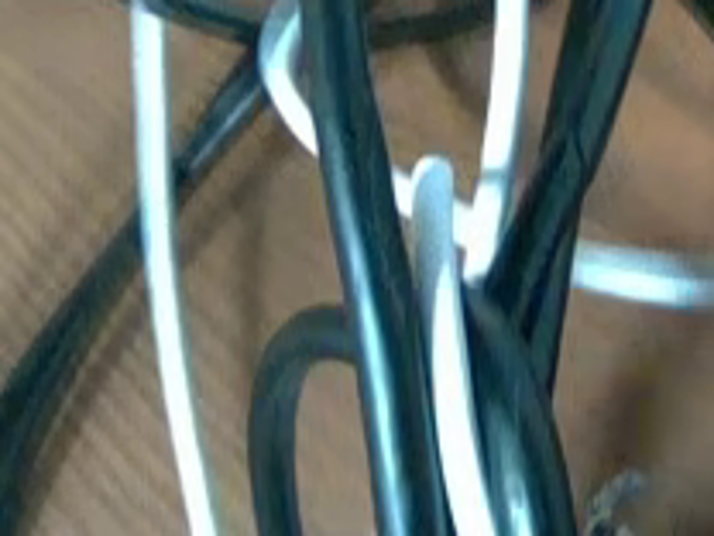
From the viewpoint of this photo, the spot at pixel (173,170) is 193 millimetres away.
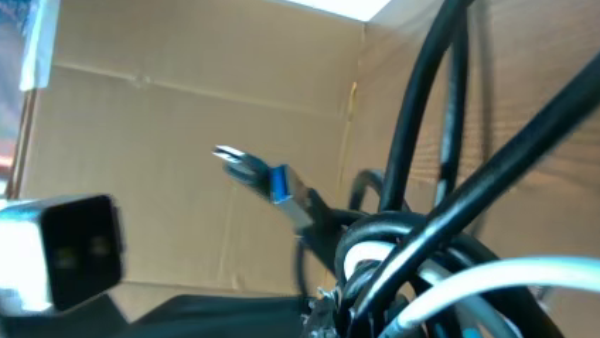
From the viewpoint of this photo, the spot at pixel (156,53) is 926 millimetres away.
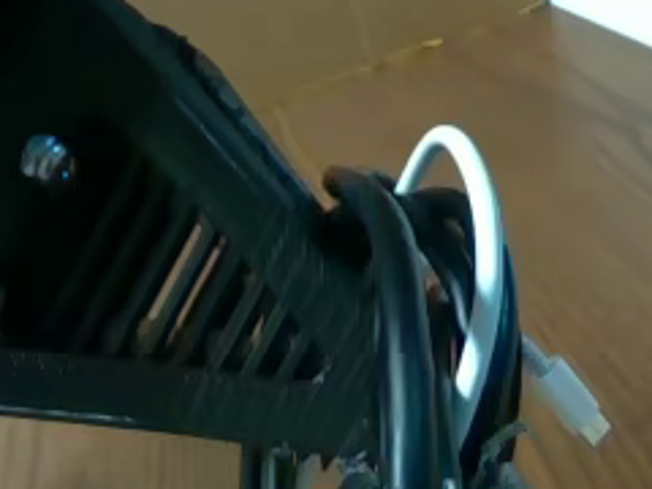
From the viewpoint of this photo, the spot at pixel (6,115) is 121 millimetres away.
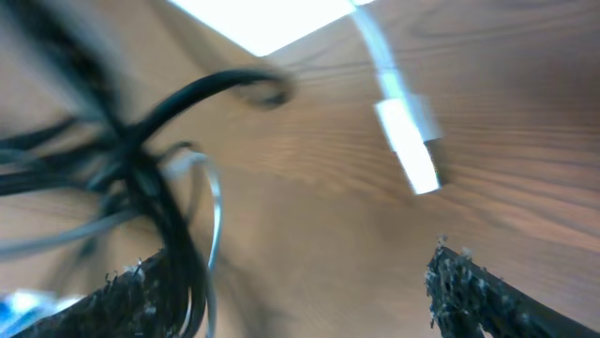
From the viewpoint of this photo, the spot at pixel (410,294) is 291 millimetres away.
